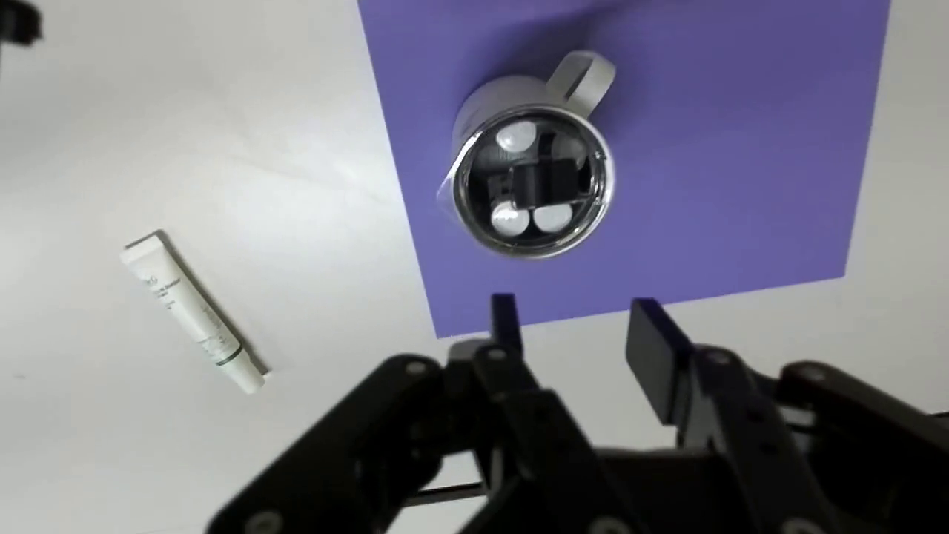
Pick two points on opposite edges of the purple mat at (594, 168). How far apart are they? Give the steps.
Actual size ~ 33.0 cm
Edges: (397, 168), (863, 168)
Apparent size = 863 - 397 = 466 px
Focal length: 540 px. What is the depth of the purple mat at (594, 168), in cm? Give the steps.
Depth = focal length * actual size / apparent size = 540 * 33.0 / 466 = 38.2 cm
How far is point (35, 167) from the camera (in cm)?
36.8
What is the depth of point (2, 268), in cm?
40.1
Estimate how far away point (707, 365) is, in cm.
12.3
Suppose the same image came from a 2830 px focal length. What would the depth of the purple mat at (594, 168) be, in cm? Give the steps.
Depth = focal length * actual size / apparent size = 2830 * 33.0 / 466 = 200.4 cm
